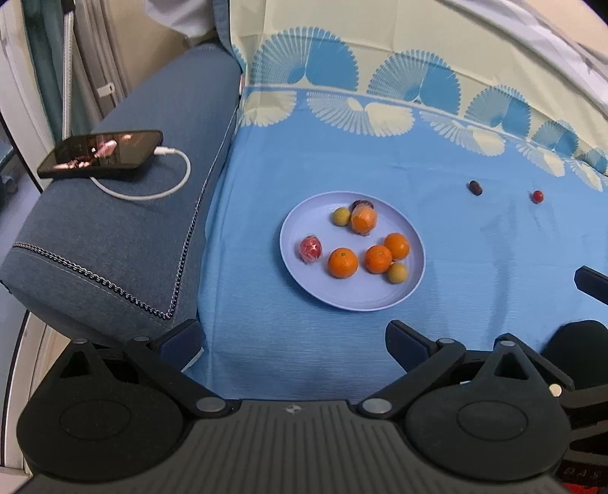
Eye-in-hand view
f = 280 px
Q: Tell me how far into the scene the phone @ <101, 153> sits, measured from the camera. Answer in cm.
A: 24.8 cm.
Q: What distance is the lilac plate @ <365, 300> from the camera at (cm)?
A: It's 34.6 cm away.
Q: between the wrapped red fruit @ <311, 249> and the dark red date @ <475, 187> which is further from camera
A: The dark red date is more distant.
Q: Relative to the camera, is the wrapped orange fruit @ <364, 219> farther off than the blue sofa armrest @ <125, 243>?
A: Yes
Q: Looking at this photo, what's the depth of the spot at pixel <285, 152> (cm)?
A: It's 53.0 cm away.
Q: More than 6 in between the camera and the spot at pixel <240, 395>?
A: Yes
